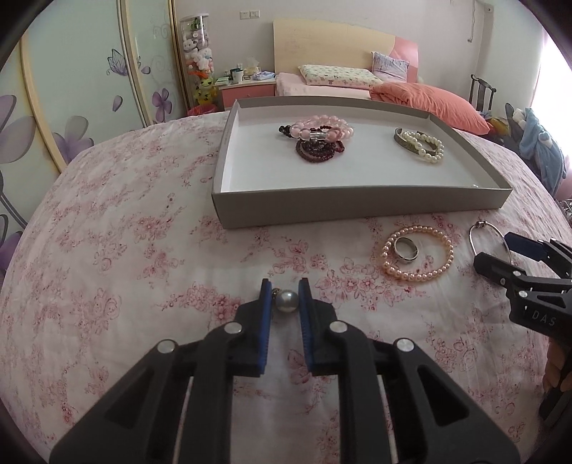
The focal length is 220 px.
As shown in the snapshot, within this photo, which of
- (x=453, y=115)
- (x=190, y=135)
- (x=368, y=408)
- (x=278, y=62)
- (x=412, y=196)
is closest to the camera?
(x=368, y=408)

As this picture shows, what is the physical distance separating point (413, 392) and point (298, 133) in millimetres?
237

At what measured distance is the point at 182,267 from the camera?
136 millimetres

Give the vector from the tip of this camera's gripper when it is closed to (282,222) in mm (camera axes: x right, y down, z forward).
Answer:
(-2, -42, 23)

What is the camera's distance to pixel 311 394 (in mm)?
89

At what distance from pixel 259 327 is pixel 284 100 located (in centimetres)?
28.7

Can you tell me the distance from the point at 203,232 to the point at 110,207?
0.13 metres

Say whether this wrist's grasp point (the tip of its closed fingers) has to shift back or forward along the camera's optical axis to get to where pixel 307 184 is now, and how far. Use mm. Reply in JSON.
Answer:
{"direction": "forward", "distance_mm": 55}

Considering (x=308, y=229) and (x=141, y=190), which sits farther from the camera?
(x=141, y=190)

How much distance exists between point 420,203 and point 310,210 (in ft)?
0.30

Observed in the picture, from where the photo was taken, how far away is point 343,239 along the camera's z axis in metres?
0.15

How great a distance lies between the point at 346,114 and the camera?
27.7 cm

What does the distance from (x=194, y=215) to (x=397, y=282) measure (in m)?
0.16

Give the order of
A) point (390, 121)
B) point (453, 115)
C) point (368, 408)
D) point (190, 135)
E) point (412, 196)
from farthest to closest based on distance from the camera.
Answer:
point (453, 115) > point (390, 121) > point (190, 135) > point (412, 196) > point (368, 408)

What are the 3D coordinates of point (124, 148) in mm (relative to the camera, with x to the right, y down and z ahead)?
(-255, -134, 262)

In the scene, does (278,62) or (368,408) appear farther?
(278,62)

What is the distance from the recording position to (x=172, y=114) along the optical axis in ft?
4.76

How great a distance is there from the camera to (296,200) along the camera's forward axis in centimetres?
13.8

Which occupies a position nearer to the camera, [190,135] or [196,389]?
[196,389]

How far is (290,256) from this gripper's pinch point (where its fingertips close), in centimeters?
2.3

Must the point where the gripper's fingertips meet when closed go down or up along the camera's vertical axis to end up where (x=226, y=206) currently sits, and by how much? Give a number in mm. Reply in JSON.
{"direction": "up", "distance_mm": 52}

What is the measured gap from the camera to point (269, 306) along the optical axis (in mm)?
95

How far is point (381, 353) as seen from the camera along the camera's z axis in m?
0.07

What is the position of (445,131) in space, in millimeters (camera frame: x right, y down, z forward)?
(255, -162, 252)

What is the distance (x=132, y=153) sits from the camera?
0.25 meters

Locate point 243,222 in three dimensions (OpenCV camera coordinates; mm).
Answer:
(-29, -7, 150)

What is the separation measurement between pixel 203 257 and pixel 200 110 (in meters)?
1.88
